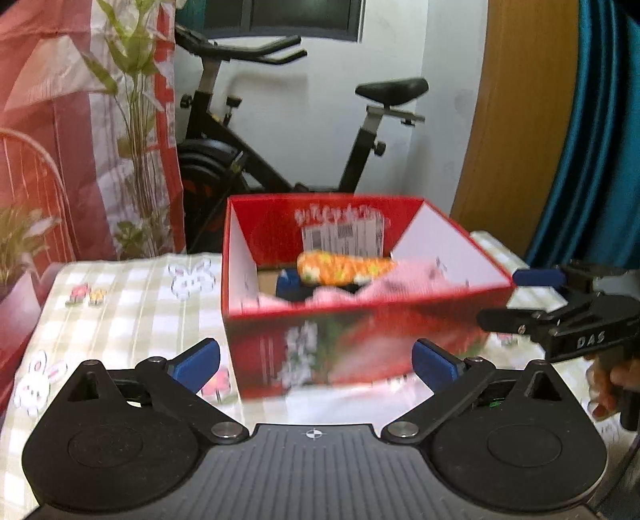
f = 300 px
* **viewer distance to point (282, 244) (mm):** 449
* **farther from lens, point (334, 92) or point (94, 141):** point (334, 92)
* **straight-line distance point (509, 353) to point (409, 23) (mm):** 1299
